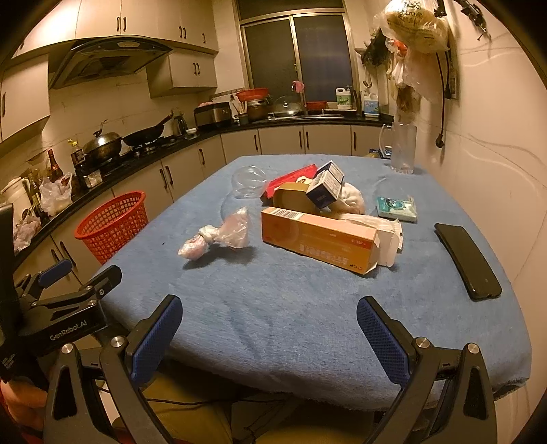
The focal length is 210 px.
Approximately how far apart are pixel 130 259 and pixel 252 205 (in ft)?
0.846

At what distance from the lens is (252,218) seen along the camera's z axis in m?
0.379

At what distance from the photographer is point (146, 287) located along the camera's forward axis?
0.250 m

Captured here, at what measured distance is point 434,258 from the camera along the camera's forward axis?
23.5 centimetres

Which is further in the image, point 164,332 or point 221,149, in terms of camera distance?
point 221,149

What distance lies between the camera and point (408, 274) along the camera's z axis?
0.728 ft

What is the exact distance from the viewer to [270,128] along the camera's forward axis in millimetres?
1515

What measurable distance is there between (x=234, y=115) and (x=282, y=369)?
2.095 meters

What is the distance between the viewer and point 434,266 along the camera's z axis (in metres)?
0.222

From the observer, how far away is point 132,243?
35.2 cm

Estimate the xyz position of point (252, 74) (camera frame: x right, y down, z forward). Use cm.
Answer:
(-18.2, -172.5, 175.0)

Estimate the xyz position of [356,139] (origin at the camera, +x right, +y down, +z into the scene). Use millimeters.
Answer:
(649, -727, 1366)

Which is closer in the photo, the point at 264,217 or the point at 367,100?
the point at 264,217

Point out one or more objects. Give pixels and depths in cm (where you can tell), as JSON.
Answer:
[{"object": "long orange carton", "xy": [318, 240], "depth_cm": 25.8}, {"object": "tan box", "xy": [294, 199], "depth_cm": 32.3}, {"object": "table", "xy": [274, 342], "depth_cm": 17.8}, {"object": "small blue-and-white box", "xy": [325, 186], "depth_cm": 27.6}, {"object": "black phone", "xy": [468, 260]}]

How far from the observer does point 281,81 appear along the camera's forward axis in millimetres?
1727

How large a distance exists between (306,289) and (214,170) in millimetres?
1617

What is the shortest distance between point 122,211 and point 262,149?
1.376m

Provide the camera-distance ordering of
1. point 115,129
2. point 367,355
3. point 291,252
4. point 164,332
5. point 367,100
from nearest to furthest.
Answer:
point 164,332
point 367,355
point 291,252
point 115,129
point 367,100
